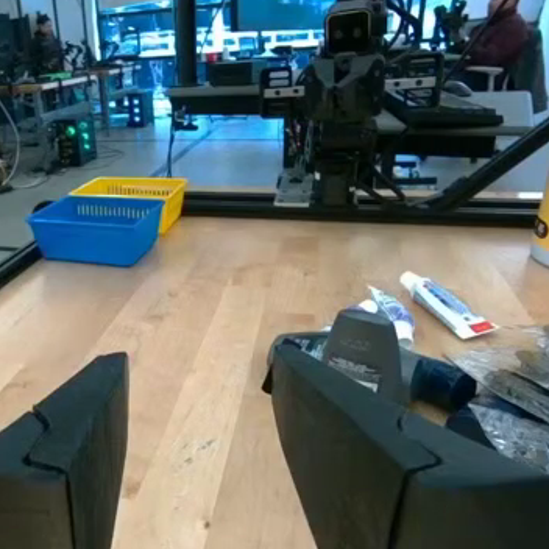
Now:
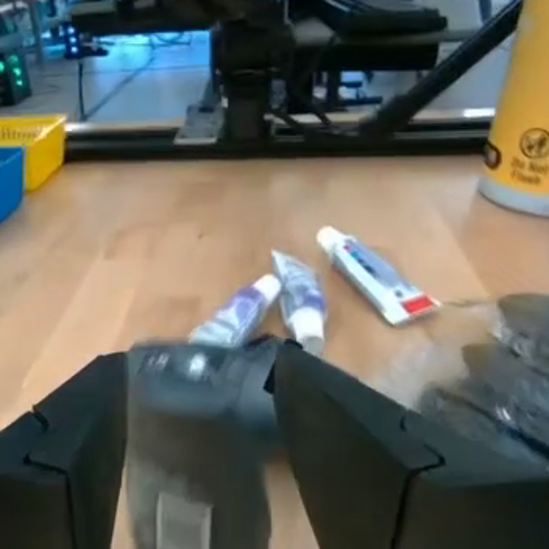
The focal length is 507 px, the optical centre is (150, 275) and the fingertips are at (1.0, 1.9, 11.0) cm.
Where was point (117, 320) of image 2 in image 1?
[254, 326]
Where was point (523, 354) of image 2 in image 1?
out of view
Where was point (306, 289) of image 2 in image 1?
[398, 310]
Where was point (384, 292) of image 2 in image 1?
[455, 317]
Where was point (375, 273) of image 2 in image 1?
[448, 304]
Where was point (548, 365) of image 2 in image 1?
out of view
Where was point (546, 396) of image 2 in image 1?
out of view
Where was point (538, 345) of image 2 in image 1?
out of view
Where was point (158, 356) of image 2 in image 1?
[314, 341]
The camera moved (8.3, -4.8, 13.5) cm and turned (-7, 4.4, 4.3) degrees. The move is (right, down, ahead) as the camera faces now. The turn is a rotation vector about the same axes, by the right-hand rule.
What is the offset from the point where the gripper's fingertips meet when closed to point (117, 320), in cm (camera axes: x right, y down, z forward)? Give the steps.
Same point in image 1: (254, 326)
Lens distortion: small
Corrected for the turn = (254, 326) rotated by (7, -4.4, -4.3) degrees = (215, 257)
Shift in x = 215 - 117 = 98 px
Pixels from centre = 215 - 150 = 65 px
Depth = (focal length × move right - pixels from centre × move ahead) / shift = (507 × 8.3 - 65 × 13.5) / 98 = (4208.1 - 877.5) / 98 = 3330.6 / 98 = 34.0 cm
Right of the camera = (x - centre x) × depth / focal length = (117 - 150) × 34.0 / 507 = -2.2 cm
Down from the camera = (y - centre y) × depth / focal length = (320 - 275) × 34.0 / 507 = 3.0 cm
Offset = (right, down, depth) - fingertips = (-2.2, 3.0, 34.0) - (1.0, 1.9, 11.0) = (-3.2, 1.1, 23.0) cm
Between the fingers? no
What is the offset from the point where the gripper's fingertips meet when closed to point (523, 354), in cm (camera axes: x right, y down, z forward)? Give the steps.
Same point in image 1: out of view, so can't triangulate
Depth ≈ 25.1 cm
Right of the camera ≈ 18.7 cm
Down from the camera ≈ 4.0 cm
Offset = (right, down, depth) - fingertips = (18.7, 4.0, 25.1) - (1.0, 1.9, 11.0) = (17.7, 2.1, 14.1) cm
Between the fingers? no
